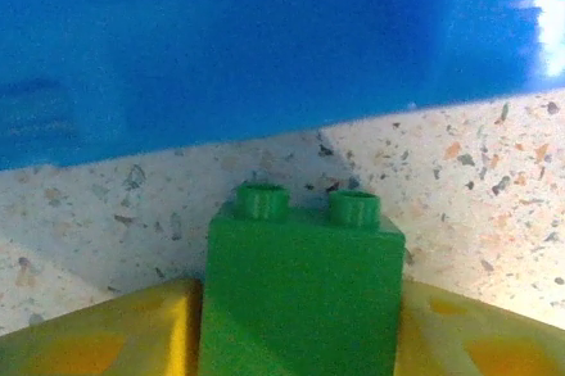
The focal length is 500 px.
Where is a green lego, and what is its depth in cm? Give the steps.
Position in the image: (297, 352)
Edges: (203, 306), (397, 320)
Size in the image = sqrt((397 - 203)**2 + (320 - 306)**2) = 195 px
True size ~ 3.1 cm
Depth = focal length * true size / size in the image = 500 * 3.1 / 195 = 7.9 cm
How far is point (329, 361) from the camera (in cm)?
8.0
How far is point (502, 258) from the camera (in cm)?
9.4
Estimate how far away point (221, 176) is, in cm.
9.4
